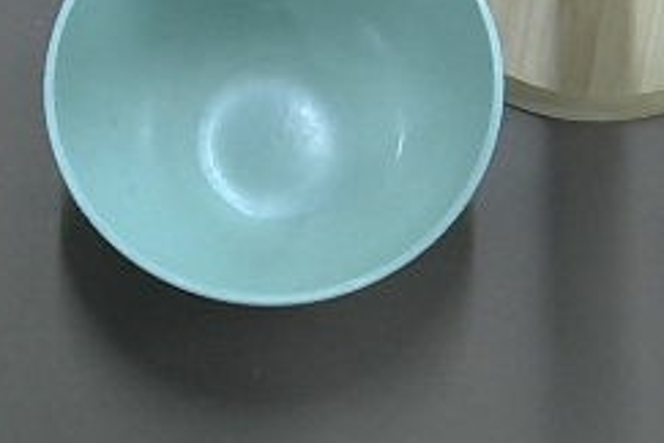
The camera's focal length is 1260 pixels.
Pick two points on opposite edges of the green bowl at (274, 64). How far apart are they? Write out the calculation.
Actual size ≈ 13.4 cm
Edge pixels: (45, 88), (501, 88)
Size in the image = 501 - 45 = 456 px
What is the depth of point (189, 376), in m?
0.41
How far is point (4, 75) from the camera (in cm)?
43.4
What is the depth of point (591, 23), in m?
0.42
